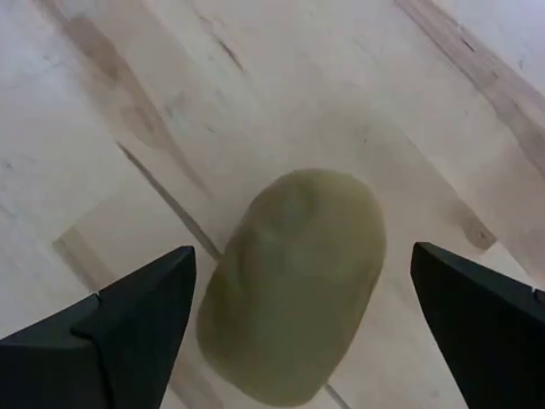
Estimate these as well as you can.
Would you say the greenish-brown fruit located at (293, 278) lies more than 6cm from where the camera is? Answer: yes
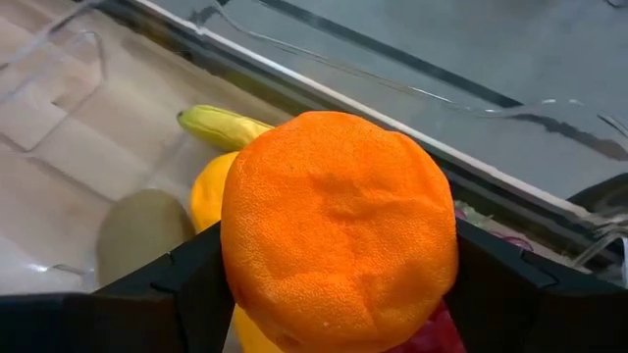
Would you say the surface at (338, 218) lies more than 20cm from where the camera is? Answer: no
